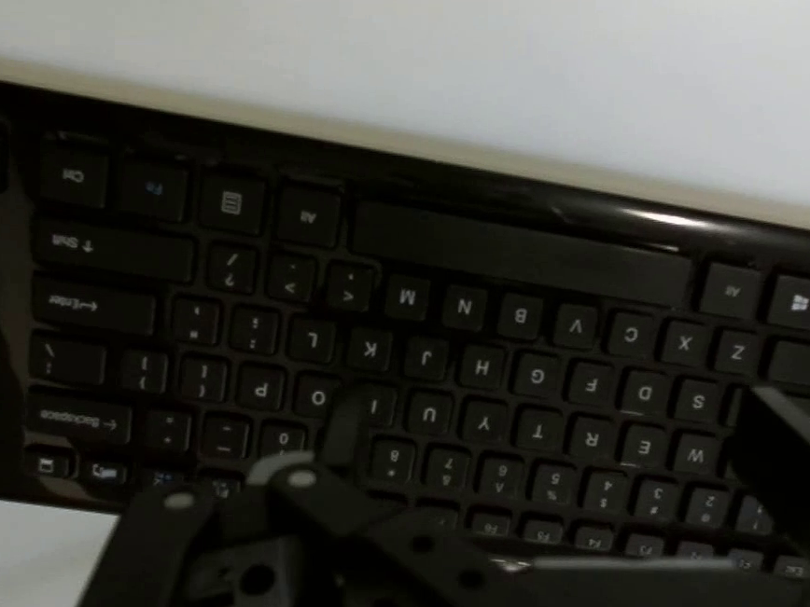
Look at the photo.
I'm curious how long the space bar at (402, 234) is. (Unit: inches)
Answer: 4.3 in
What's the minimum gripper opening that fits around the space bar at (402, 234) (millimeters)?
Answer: 17 mm
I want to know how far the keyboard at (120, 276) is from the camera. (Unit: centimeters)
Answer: 21.7 cm
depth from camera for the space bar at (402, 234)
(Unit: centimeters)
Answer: 21.7 cm
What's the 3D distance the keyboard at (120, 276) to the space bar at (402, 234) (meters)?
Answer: 0.090 m
